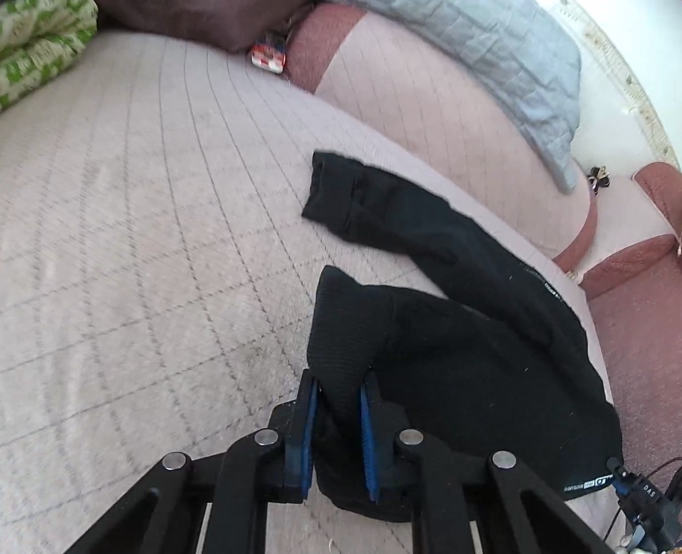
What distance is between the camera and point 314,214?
0.26 m

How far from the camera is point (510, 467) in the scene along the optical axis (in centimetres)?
5.7

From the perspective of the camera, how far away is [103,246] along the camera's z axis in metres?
0.15

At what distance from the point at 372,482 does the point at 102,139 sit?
0.32 metres

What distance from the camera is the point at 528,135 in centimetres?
44.5

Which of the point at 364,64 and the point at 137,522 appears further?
the point at 364,64

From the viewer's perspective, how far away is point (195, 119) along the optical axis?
0.27m

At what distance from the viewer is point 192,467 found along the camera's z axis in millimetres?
62

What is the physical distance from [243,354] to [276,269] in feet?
0.23

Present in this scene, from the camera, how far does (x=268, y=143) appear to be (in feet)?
1.00

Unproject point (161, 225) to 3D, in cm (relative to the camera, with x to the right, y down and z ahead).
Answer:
(-12.5, -3.9, 18.5)

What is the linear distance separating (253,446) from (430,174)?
50.6cm

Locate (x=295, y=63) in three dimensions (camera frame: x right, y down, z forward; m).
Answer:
(-0.076, -0.372, 0.429)

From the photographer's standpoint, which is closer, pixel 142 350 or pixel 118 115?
pixel 142 350

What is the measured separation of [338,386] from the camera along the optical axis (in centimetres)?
11.2

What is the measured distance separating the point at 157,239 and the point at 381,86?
1.444 feet

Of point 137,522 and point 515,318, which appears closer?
point 137,522

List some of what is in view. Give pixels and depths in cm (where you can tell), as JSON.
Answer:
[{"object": "green patterned blanket", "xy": [5, 75]}, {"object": "pink quilted couch seat", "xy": [118, 262], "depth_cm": 15.2}, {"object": "small red-white packet", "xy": [269, 57], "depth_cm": 41.1}, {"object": "grey quilt", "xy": [463, 37]}]
